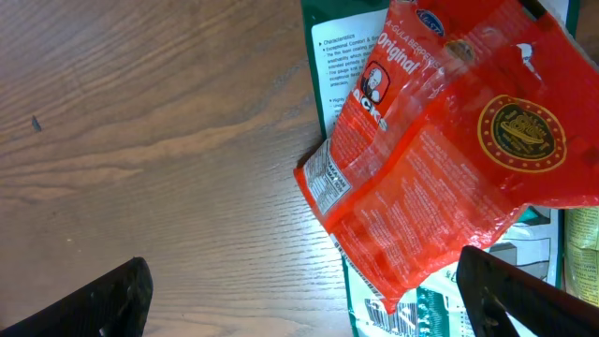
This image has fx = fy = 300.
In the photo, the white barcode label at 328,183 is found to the right of the gripper.
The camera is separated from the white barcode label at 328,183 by 16.5 cm.
